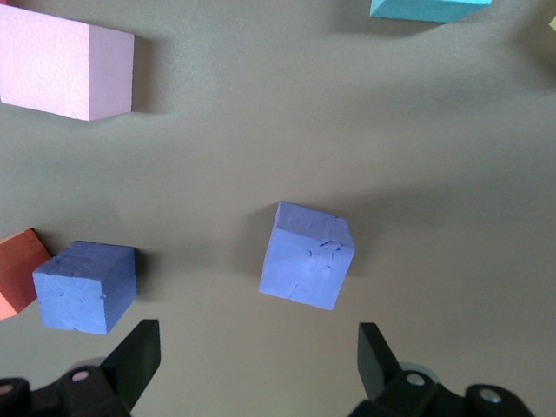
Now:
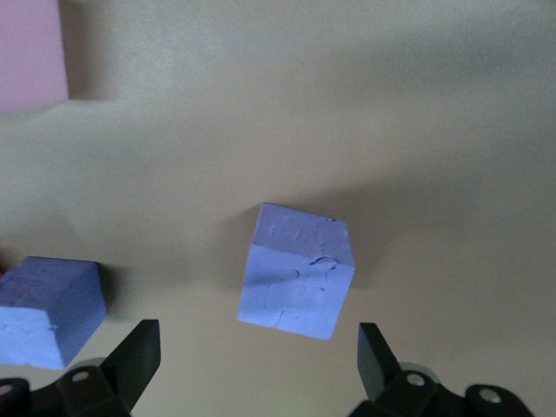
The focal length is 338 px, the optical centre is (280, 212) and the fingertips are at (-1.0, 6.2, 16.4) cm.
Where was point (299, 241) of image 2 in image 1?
[311, 229]
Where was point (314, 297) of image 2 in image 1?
[321, 273]
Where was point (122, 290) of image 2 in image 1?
[153, 273]
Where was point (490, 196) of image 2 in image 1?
[460, 203]
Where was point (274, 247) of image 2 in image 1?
[293, 231]
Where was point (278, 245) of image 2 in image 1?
[296, 230]
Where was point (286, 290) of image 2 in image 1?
[300, 266]
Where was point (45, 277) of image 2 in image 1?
[94, 256]
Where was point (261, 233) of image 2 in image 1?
[281, 221]
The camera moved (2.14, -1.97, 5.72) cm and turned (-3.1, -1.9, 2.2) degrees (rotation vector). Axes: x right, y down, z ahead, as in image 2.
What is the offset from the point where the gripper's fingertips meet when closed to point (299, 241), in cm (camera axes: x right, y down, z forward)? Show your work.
In image 1: (311, 229)
Lens distortion: small
Corrected for the turn = (311, 229) rotated by (3.1, 1.9, -2.2) degrees = (323, 209)
Disparity in y = 209 − 241 = -32 px
Pixels from centre = 209 − 212 = -3 px
Depth = (focal length × move down − pixels from centre × move ahead) / disparity = (338 × (-1.97) − (-3) × 5.72) / (-32) = (-665.86 − (-17.16)) / (-32) = -648.7 / (-32) = 20.3 cm
Right of the camera = (x − centre x) × depth / focal length = (299 − 280) × 20.3 / 338 = 1.1 cm
Down from the camera = (y − centre y) × depth / focal length = (241 − 212) × 20.3 / 338 = 1.7 cm
From the fingertips = (right, down, depth) − fingertips = (1.1, 1.7, 20.3) − (-1.0, 6.2, 16.4) = (2.1, -4.5, 3.9) cm
Between the fingers? no
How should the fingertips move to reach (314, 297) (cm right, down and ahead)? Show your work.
In image 1: (321, 273)
Lens distortion: small
Corrected for the turn = (321, 273) rotated by (3.1, 1.9, -2.2) degrees = (334, 253)
Disparity in y = 253 − 297 = -44 px
Pixels from centre = 253 − 212 = 41 px
Depth = (focal length × move down − pixels from centre × move ahead) / disparity = (338 × (-1.97) − 41 × 5.72) / (-44) = (-665.86 − 234.52) / (-44) = -900.38 / (-44) = 20.5 cm
Right of the camera = (x − centre x) × depth / focal length = (314 − 280) × 20.5 / 338 = 2.1 cm
Down from the camera = (y − centre y) × depth / focal length = (297 − 212) × 20.5 / 338 = 5.2 cm
From the fingertips = (right, down, depth) − fingertips = (2.1, 5.2, 20.5) − (-1.0, 6.2, 16.4) = (3.1, -1.0, 4.1) cm
Between the fingers? no
